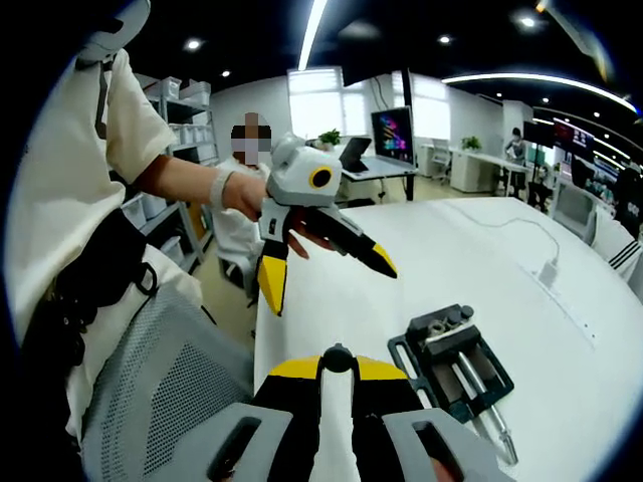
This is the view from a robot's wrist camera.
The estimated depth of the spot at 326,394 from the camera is 0.21 metres.
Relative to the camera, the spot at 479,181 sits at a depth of 3.03 metres.
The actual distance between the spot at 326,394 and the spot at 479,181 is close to 4.17 metres.
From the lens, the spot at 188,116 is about 2.05 metres away.
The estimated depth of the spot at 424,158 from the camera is 3.75 metres.
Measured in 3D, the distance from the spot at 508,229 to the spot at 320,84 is 4.29 metres.
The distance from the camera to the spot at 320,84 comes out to 3.18 metres.
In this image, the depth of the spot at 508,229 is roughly 0.51 metres.
